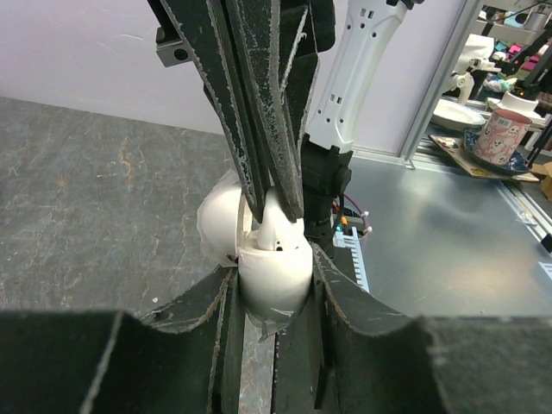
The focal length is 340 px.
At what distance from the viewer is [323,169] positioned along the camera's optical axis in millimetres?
478

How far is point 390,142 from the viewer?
82.1 centimetres

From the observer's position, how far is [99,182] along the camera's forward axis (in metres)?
0.567

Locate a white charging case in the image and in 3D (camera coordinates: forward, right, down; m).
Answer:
(274, 279), at (0.103, -0.002, 0.022)

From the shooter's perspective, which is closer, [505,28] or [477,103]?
[505,28]

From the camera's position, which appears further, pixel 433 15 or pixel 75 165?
pixel 433 15

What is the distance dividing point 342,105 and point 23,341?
17.53 inches

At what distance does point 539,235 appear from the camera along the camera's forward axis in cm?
67.0

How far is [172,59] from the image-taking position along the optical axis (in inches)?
5.98

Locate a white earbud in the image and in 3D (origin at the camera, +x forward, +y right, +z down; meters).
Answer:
[280, 231], at (0.102, 0.000, 0.007)

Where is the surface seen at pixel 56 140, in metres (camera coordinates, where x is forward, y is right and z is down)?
(0.644, -0.432, -0.132)

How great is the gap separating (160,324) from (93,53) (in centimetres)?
86.1

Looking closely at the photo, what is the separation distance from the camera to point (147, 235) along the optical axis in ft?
1.613

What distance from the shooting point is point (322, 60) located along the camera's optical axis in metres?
0.716

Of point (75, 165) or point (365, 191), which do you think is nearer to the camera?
point (75, 165)

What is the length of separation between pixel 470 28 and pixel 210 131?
59.2 cm

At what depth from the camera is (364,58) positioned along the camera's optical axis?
1.355 feet

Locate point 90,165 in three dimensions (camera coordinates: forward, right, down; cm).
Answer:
(60.0, -34.1, -7.8)

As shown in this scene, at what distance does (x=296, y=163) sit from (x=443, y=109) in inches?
42.71
